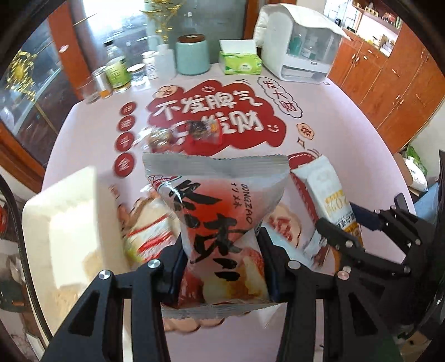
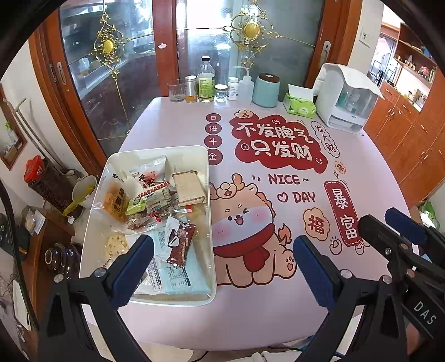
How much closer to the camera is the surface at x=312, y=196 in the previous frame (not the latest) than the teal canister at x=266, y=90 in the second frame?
0.430 meters
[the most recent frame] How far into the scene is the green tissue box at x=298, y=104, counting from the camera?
approximately 0.608 meters
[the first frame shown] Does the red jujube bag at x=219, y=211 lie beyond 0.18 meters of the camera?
no
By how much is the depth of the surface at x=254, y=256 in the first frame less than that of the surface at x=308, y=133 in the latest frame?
0.502 meters
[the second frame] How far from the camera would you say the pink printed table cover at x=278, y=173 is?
approximately 0.454 meters
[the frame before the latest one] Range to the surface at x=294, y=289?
approximately 0.064 meters
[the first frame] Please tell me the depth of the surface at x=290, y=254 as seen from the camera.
approximately 0.236 meters
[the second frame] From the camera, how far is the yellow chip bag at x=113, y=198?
approximately 0.295 meters
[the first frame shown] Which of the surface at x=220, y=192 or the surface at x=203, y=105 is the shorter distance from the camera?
the surface at x=220, y=192
